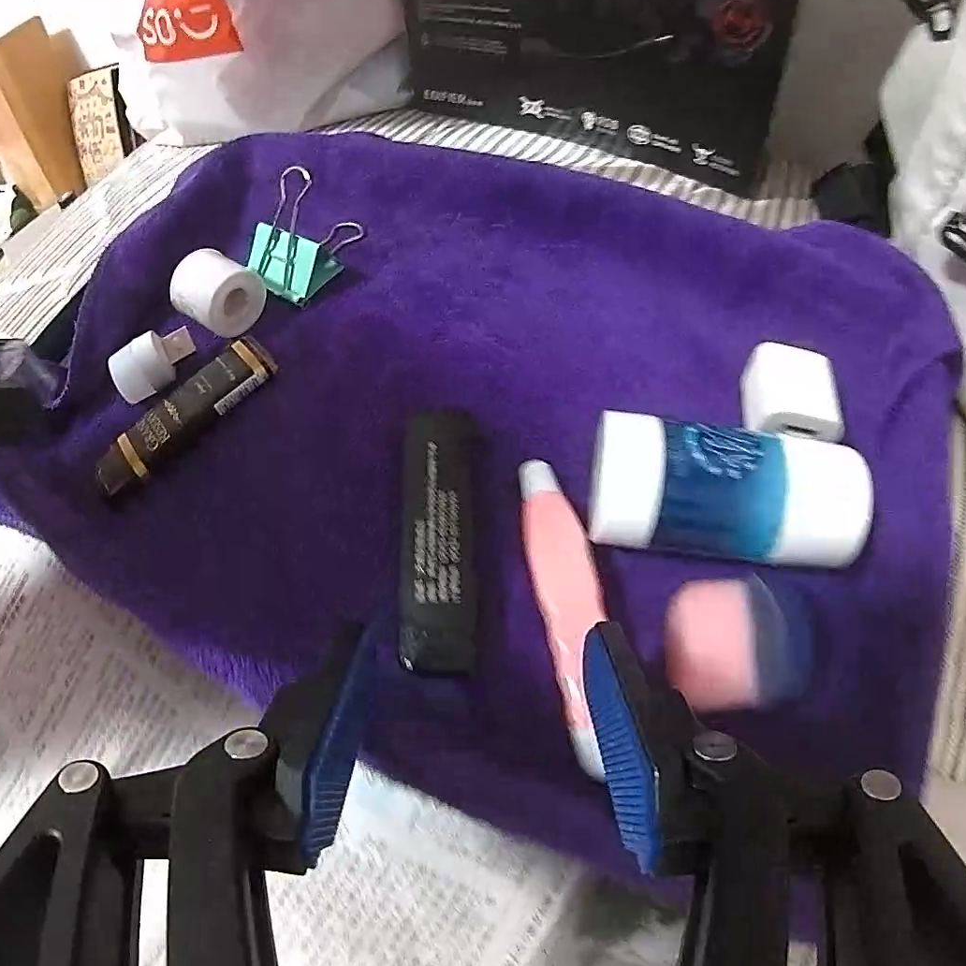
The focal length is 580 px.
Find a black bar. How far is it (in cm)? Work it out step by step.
Position in the image: (439, 544)
Edges: (400, 543), (472, 544)
Size in the image = √((472 - 400)² + (544 - 543)²) = 72 px
Actual size ≈ 2.0 cm
Distance = focal length × actual size / size in the image = 580 × 2.0 / 72 = 16.1 cm
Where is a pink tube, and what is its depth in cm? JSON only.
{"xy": [557, 583], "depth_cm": 14.6}
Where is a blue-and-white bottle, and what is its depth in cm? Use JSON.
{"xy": [727, 490], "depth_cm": 13.1}
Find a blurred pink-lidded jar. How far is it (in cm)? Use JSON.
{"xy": [735, 633], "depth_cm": 12.9}
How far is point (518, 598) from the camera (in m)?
0.16
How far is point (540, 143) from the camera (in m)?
0.28
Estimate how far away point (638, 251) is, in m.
0.20
